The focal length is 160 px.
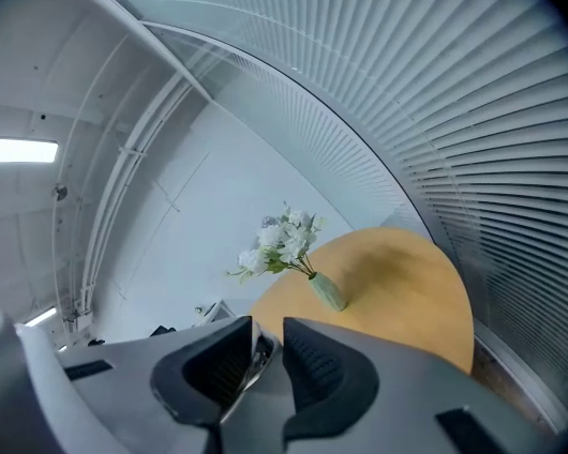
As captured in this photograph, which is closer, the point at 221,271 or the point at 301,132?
the point at 301,132

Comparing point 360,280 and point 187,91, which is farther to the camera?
point 187,91

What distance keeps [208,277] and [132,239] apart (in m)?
1.39

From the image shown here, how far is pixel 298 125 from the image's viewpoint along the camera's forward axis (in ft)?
2.15

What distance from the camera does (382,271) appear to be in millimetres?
377

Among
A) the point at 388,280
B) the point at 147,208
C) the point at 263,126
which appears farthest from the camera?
the point at 147,208

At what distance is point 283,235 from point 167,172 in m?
2.13

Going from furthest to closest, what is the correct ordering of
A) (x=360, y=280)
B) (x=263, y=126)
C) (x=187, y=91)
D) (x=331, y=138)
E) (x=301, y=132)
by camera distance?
(x=187, y=91) → (x=263, y=126) → (x=301, y=132) → (x=331, y=138) → (x=360, y=280)

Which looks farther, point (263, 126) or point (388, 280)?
point (263, 126)

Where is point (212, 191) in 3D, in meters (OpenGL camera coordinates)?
(-0.785, 0.404, -1.663)

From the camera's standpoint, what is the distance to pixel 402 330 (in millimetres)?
223

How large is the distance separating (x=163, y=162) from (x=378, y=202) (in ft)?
7.57

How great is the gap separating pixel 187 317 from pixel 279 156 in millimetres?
2496

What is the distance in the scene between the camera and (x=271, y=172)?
1.50 metres

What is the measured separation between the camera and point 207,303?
6.206ft

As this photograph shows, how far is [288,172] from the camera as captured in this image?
146.8 centimetres

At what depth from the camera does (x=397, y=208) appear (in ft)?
1.80

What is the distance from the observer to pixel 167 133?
160.0cm

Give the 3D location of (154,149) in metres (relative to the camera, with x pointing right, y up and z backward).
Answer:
(-1.678, 1.049, -1.626)

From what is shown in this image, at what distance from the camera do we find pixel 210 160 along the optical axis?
162.0 cm

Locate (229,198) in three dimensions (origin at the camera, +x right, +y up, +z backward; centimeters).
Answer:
(-57.3, 30.6, -164.4)

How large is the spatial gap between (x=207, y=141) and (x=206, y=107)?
0.46m

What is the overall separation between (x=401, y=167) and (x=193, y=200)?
1914mm
